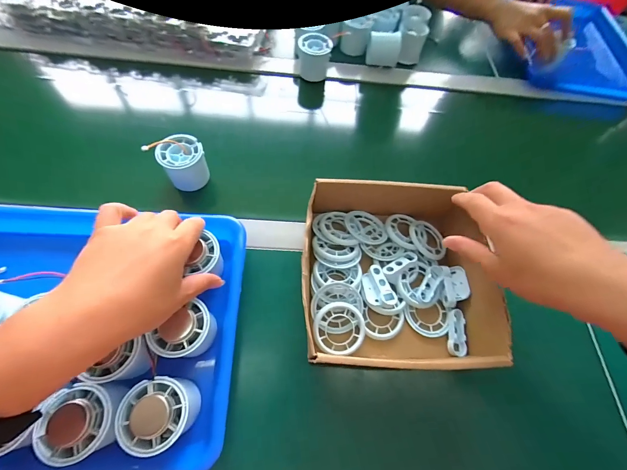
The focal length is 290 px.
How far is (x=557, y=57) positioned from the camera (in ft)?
1.738

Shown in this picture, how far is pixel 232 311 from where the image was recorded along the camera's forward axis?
0.304 meters

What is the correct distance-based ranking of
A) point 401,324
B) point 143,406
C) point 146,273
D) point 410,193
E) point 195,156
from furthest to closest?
point 410,193, point 195,156, point 401,324, point 143,406, point 146,273

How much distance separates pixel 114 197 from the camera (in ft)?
6.619

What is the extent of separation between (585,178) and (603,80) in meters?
0.347

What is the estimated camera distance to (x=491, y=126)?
1236 millimetres

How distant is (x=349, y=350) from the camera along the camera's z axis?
0.310 m

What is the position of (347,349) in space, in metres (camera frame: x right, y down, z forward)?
(0.037, 0.124, 0.311)

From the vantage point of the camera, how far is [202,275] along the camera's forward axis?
278 mm

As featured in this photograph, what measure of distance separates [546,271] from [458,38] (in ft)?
2.461

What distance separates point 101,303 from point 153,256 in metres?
0.045

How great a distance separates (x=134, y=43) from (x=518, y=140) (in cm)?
129.1

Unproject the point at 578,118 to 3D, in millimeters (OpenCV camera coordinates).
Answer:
(817, -359, 885)

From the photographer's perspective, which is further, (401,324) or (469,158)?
(469,158)

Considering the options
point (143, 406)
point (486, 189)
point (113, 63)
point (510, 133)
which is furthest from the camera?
point (510, 133)

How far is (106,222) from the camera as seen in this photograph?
24.4 cm

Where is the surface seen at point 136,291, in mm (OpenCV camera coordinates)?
(-125, 40, 202)

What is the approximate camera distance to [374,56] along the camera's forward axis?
0.525m

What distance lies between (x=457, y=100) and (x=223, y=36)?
1.301 meters

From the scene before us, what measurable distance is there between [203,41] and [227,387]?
0.524 metres

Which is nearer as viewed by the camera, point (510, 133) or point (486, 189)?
point (486, 189)

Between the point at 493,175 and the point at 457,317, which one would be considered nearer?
the point at 457,317

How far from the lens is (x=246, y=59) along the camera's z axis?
51.6 cm
